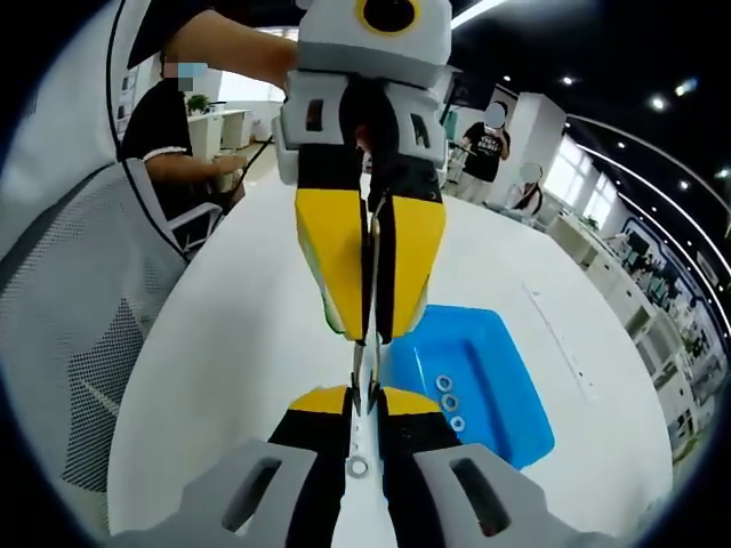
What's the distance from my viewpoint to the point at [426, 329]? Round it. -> The camera is 9 inches from the point at [426, 329].
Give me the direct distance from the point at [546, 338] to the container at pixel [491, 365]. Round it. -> Estimated: 7 inches.
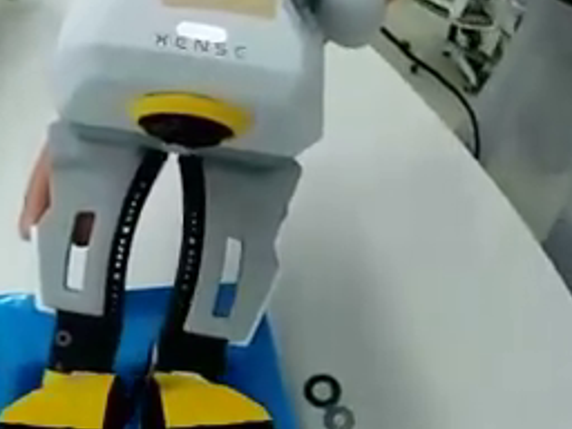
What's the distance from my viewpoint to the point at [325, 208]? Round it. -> The camera is 13 inches from the point at [325, 208].
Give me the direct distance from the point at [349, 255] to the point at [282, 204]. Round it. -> Estimated: 6 inches.
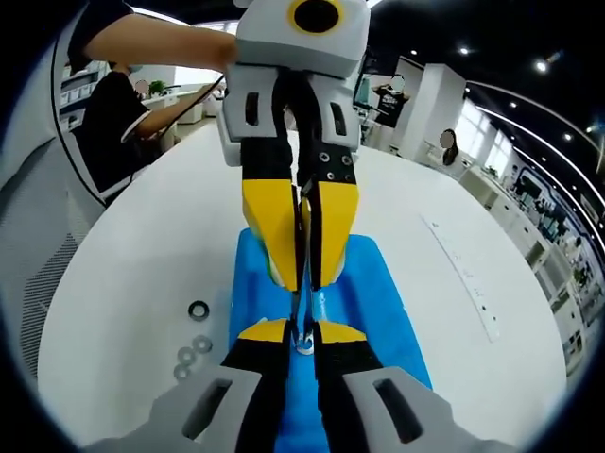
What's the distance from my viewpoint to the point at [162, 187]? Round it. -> The camera is 10 inches from the point at [162, 187].
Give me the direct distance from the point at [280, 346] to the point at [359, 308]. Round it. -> Estimated: 5 inches.
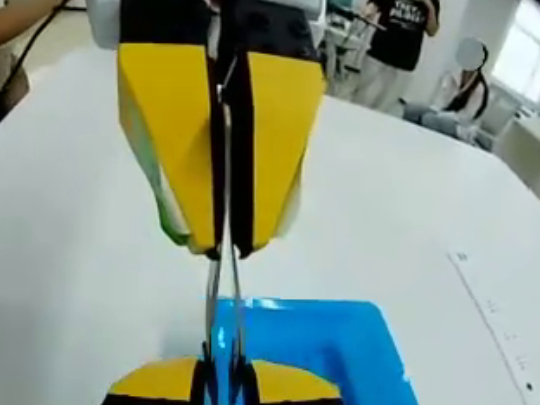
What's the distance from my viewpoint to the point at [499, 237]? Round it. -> The camera is 21 inches from the point at [499, 237].
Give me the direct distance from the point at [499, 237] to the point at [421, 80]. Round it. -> Estimated: 143 inches.
